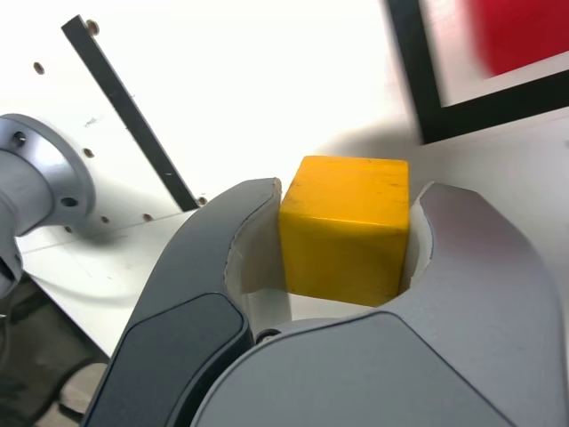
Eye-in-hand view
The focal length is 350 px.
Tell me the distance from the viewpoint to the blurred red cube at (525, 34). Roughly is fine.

16 cm

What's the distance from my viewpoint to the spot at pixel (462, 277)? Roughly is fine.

7 cm

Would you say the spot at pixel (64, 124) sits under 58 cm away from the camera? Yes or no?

yes

